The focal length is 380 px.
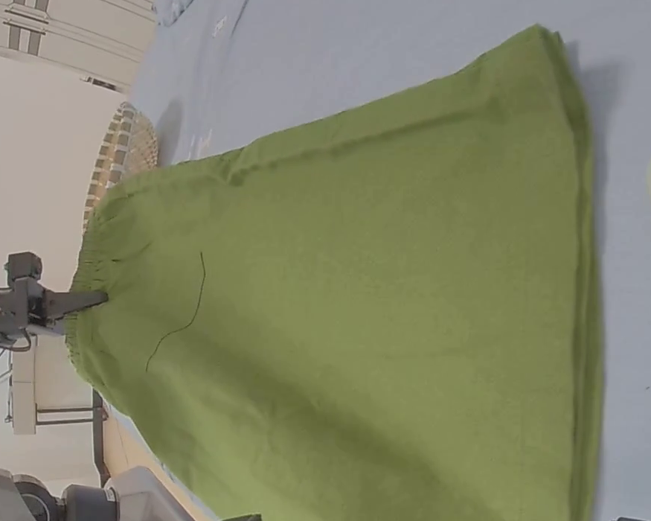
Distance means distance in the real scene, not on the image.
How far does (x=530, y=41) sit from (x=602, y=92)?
41mm

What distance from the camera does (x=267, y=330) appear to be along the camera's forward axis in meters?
0.254

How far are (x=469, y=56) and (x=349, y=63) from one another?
10.5 cm

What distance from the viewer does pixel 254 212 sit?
0.294 metres

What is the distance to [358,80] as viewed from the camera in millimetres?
255

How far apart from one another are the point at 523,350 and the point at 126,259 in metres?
0.434

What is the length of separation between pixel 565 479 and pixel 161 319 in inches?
13.77

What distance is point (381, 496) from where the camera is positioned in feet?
0.494

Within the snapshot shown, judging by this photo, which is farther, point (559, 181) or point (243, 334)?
point (243, 334)

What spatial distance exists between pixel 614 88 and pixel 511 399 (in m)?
0.133

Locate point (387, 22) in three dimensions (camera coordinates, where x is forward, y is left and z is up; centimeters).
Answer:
(25.0, -3.4, 16.4)

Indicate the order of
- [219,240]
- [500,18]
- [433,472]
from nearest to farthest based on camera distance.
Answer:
[433,472]
[500,18]
[219,240]

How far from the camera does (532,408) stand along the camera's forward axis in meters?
0.120

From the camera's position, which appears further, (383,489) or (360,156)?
(360,156)

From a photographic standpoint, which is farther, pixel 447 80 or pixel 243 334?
pixel 243 334

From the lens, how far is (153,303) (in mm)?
381

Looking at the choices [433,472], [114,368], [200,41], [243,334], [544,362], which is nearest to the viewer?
[544,362]

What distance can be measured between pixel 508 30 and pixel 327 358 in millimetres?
196

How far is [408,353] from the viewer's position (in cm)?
16.9

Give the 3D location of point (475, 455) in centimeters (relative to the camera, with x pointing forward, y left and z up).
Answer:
(13.3, -5.8, -7.8)

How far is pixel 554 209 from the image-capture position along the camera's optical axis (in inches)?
5.21

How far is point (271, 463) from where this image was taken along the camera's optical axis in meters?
0.199

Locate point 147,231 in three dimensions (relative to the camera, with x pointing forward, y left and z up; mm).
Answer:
(425, 194, 36)
